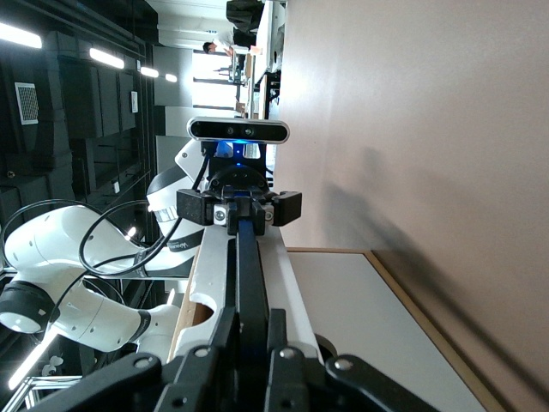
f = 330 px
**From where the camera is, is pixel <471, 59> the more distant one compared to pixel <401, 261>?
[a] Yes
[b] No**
[b] No

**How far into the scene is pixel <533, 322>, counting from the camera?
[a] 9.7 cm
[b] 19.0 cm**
[b] 19.0 cm

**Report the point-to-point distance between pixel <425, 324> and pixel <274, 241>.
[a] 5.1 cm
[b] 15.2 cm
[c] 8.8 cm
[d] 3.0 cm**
[b] 15.2 cm

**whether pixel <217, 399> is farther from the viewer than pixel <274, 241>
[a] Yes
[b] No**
[b] No

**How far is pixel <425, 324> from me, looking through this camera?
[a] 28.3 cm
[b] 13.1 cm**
[a] 28.3 cm

